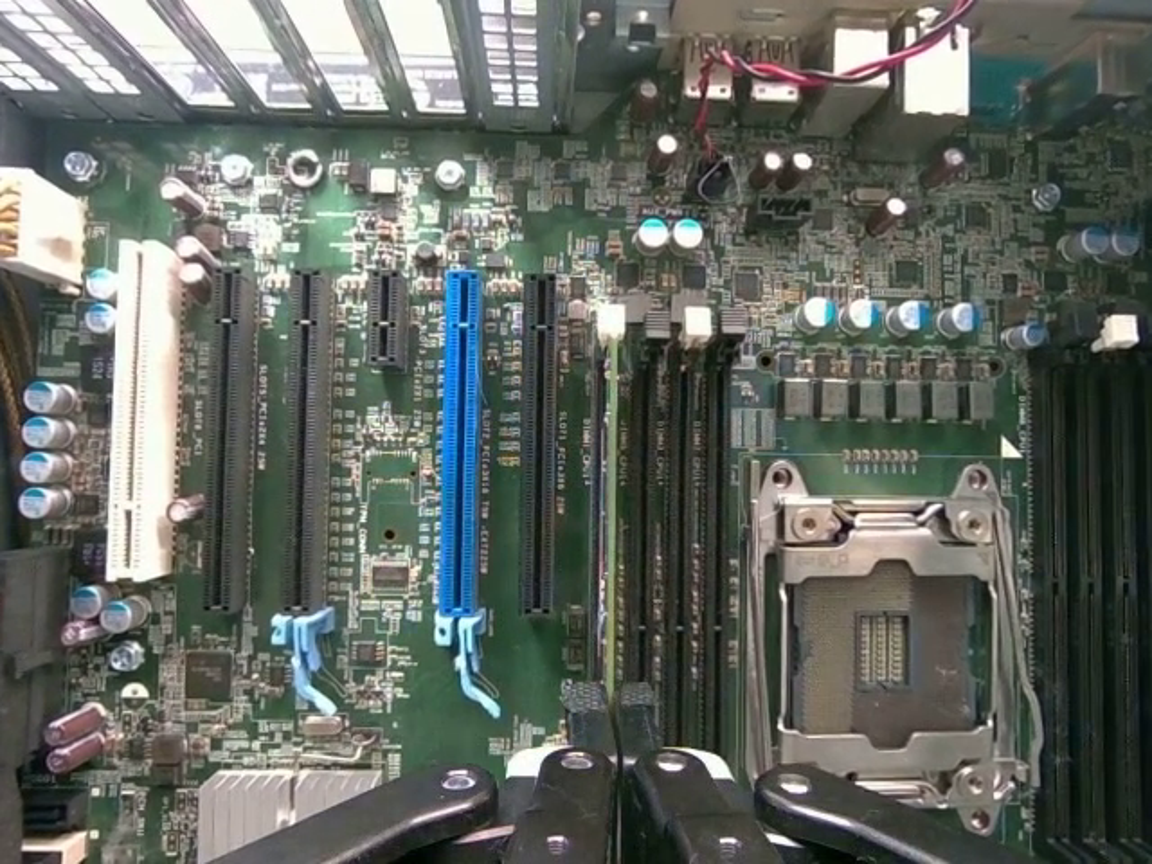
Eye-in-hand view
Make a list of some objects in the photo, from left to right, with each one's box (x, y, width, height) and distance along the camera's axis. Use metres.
- cylindrical capacitor: [18, 486, 56, 34]; 0.180 m
- cylindrical capacitor: [20, 452, 56, 32]; 0.180 m
- cylindrical capacitor: [22, 416, 55, 34]; 0.181 m
- cylindrical capacitor: [23, 382, 56, 34]; 0.182 m
- cylindrical capacitor: [43, 702, 65, 45]; 0.182 m
- cylindrical capacitor: [45, 733, 61, 41]; 0.175 m
- cylindrical capacitor: [99, 596, 52, 39]; 0.181 m
- white PCI slot: [106, 241, 76, 342]; 0.180 m
- cylindrical capacitor: [160, 176, 47, 44]; 0.182 m
- black PCIe slot: [202, 268, 55, 344]; 0.182 m
- black PCIe slot: [281, 270, 52, 340]; 0.184 m
- black PCIe slot: [520, 275, 38, 341]; 0.190 m
- cylindrical capacitor: [634, 218, 36, 38]; 0.191 m
- cylindrical capacitor: [646, 133, 33, 43]; 0.188 m
- cylindrical capacitor: [794, 297, 41, 38]; 0.192 m
- cylindrical capacitor: [839, 299, 41, 38]; 0.192 m
- cylindrical capacitor: [866, 196, 43, 42]; 0.192 m
- cylindrical capacitor: [884, 301, 45, 37]; 0.193 m
- cylindrical capacitor: [936, 302, 43, 36]; 0.194 m
- cylindrical capacitor: [1057, 227, 54, 36]; 0.197 m

